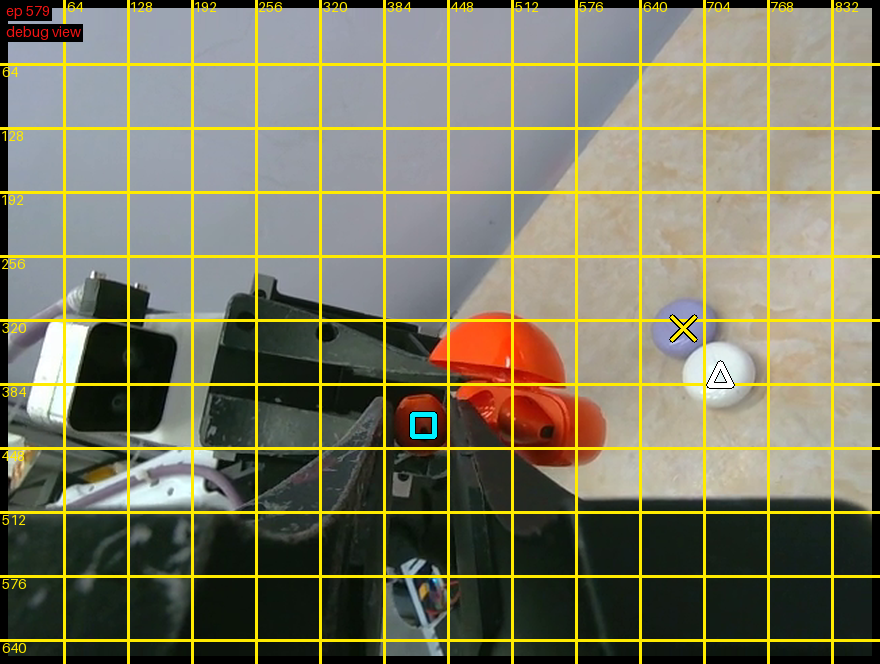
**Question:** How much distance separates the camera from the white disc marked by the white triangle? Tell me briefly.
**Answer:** Close to 37.4cm.

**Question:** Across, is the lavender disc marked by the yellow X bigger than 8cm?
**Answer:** nope

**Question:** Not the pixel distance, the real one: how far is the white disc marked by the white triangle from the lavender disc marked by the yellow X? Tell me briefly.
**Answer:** Somewhere around 5.1cm.

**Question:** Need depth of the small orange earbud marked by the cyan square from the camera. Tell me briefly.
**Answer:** Estimated at 14.5cm.

